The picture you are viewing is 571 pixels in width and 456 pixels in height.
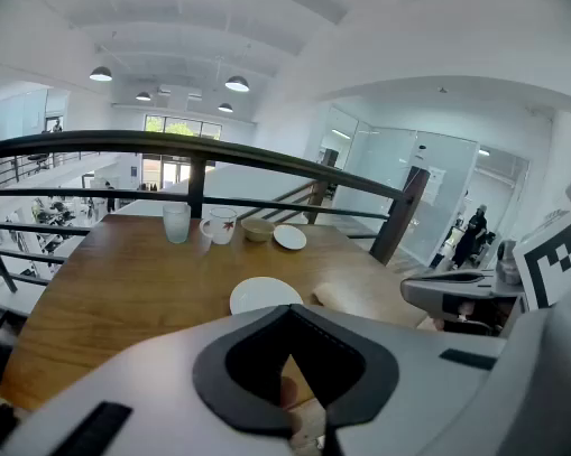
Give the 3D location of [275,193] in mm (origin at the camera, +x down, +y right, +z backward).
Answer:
(-492, -142, -2360)

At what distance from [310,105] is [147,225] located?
148.68 inches

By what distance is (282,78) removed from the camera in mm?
3323

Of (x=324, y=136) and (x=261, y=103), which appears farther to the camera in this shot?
(x=261, y=103)

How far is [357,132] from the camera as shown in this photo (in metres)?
3.912

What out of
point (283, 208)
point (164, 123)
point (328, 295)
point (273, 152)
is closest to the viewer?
point (328, 295)

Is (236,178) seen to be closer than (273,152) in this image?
No

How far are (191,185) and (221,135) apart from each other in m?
4.996

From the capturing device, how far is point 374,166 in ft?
13.170

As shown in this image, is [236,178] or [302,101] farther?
[302,101]

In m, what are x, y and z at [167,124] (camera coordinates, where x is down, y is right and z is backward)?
(-2.880, -3.269, -3.737)

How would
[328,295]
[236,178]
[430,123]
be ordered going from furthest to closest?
[430,123] → [236,178] → [328,295]

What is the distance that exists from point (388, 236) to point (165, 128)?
567.5 centimetres

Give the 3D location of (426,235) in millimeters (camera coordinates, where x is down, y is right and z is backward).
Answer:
(171, 3101, -3105)

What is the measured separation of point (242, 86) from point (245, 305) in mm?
3998

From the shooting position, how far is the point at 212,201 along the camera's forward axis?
656mm

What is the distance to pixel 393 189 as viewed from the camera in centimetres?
115.0

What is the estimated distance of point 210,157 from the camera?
56.9 centimetres

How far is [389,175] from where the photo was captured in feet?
12.193

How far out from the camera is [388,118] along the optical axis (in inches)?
133.62

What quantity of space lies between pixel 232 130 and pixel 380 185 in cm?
493.8

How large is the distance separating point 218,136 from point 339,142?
3.475 m

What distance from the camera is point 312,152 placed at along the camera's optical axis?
3397mm
